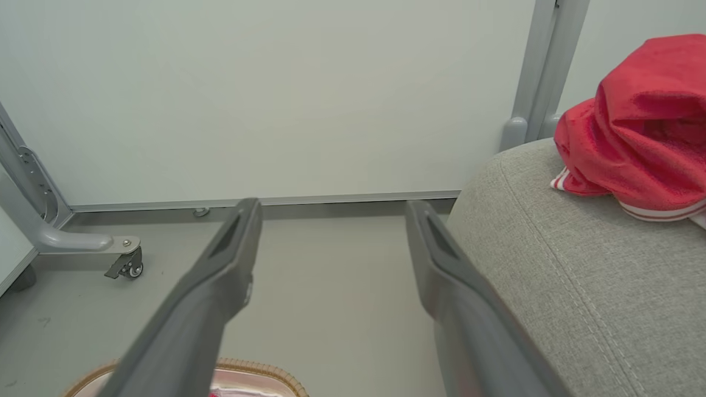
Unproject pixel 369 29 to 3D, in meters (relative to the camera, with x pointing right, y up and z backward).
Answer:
(0.027, 0.269, -0.566)

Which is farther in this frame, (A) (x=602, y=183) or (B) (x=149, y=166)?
(B) (x=149, y=166)

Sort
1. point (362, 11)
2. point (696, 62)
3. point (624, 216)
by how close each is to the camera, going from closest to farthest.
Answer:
point (696, 62) < point (624, 216) < point (362, 11)

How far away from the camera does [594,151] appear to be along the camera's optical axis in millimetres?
279

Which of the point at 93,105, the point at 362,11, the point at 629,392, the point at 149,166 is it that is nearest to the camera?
the point at 629,392

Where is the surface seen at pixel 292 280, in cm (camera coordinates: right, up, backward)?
(-11.6, -15.6, -69.1)

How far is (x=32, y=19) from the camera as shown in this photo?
1.724ft

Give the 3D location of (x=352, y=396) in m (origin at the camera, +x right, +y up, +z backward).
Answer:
(-0.001, -0.280, -0.523)

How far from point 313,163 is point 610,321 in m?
0.555

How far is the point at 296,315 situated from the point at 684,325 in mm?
518

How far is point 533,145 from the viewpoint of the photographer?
1.332 feet

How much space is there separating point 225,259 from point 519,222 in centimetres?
30.3

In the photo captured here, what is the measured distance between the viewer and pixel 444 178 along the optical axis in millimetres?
746

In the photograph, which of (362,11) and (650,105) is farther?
(362,11)

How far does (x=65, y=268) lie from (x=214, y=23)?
2.060ft

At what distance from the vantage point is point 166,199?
0.767 m

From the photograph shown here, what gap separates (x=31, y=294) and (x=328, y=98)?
2.391 ft

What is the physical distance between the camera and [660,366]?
0.696 ft

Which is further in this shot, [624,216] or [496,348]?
[624,216]

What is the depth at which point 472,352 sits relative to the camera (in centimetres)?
6.9

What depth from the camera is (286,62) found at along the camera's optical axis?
0.593m

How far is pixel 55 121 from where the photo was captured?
25.30 inches

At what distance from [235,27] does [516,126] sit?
51.2 cm
